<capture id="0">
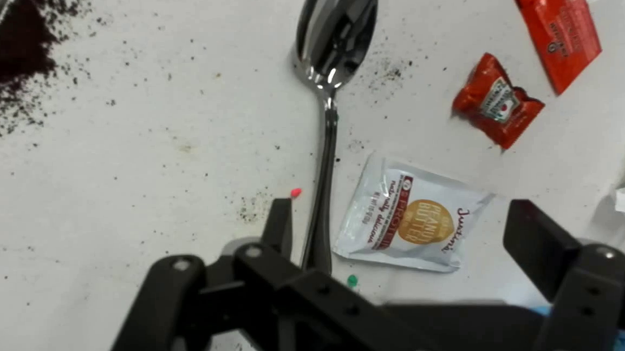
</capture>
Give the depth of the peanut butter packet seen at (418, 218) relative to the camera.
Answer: 260 millimeters.
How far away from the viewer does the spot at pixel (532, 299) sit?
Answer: 351 millimeters.
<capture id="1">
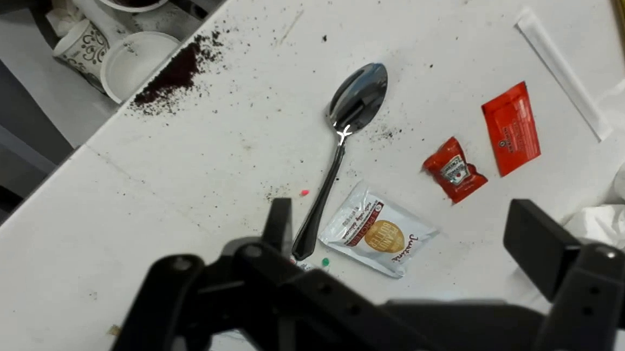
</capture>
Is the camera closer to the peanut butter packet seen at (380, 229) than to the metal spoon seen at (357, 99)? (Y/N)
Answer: N.
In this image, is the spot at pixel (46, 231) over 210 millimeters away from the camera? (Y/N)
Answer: Y.
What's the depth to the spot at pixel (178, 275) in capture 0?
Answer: 103 millimeters.
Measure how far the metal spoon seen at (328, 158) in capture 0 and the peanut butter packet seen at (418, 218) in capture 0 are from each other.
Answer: 79 millimeters.
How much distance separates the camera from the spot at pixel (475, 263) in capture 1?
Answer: 437 millimeters.
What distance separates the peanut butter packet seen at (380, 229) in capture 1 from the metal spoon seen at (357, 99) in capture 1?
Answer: 132 millimeters.
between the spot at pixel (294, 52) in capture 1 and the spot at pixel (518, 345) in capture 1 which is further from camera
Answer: The spot at pixel (294, 52) in capture 1.
